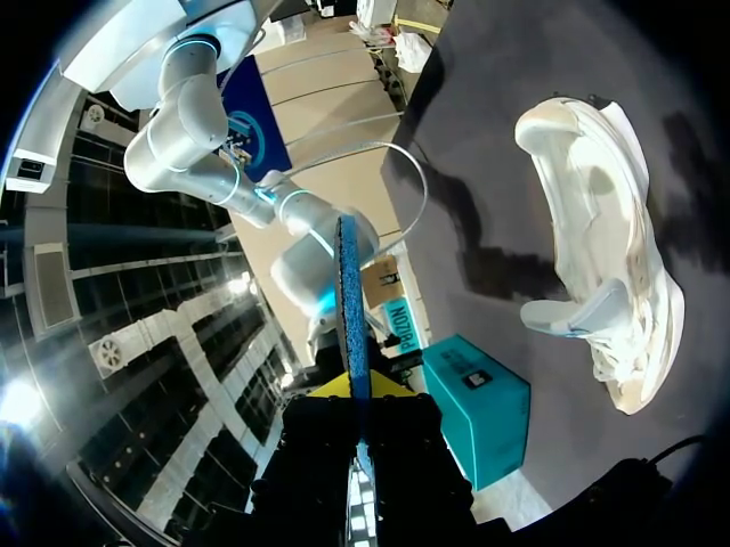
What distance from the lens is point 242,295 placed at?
22.575 feet

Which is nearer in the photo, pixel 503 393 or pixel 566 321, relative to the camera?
pixel 566 321

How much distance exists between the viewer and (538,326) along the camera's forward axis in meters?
0.107

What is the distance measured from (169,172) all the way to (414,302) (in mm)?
1516

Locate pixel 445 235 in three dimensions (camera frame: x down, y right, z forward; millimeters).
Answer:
(-110, 205, 570)

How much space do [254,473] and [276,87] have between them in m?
7.950

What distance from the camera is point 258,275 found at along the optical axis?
214.9 cm

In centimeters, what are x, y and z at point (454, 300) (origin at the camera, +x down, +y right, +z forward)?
(5.9, 26.0, 65.0)

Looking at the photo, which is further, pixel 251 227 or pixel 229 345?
pixel 229 345

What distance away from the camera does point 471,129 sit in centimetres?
30.4

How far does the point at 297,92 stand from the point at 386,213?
1.520 metres

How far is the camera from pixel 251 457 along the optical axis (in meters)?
4.705

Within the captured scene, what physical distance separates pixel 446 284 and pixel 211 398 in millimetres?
6081

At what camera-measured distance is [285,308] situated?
91.27 inches

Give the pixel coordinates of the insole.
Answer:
(351, 296)

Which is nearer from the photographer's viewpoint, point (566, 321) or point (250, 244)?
point (566, 321)

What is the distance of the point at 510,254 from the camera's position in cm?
33.9

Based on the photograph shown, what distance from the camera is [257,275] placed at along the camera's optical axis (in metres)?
2.147

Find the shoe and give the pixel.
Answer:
(605, 239)
